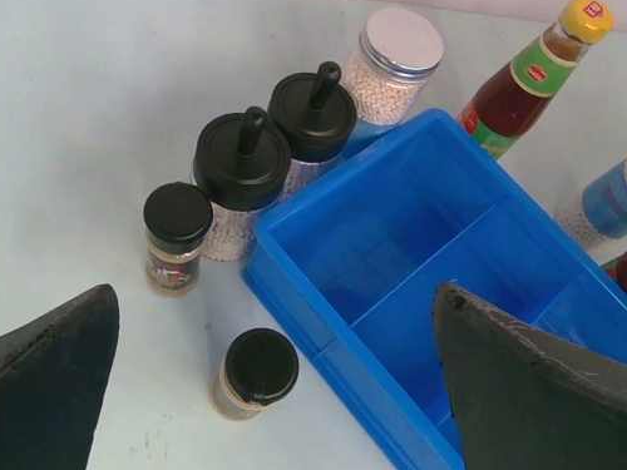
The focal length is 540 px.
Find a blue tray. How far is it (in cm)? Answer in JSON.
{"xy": [419, 218], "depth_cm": 47.6}
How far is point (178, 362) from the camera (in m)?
0.39
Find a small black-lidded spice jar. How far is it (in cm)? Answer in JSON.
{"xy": [178, 216], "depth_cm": 32.0}
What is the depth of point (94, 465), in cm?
34.7
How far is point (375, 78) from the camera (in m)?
0.37
